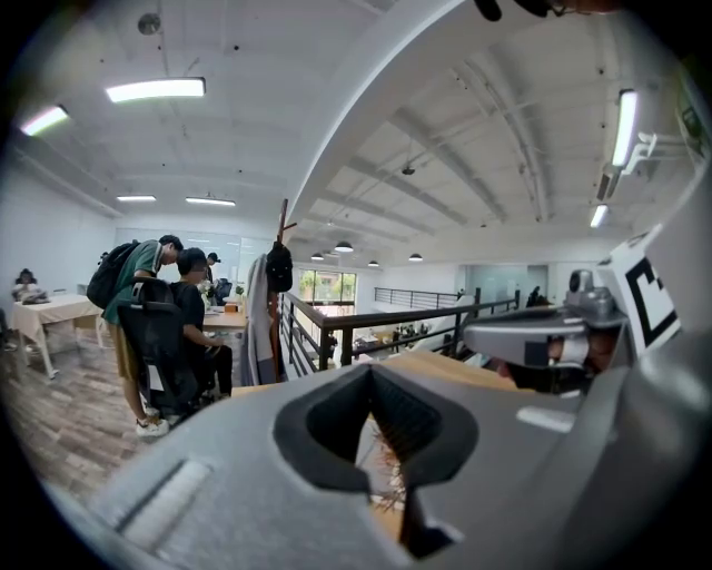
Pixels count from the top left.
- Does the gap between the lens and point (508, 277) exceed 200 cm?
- Yes
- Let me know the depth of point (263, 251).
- 446 cm
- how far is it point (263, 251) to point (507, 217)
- 780 cm
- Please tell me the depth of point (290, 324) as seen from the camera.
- 195 cm
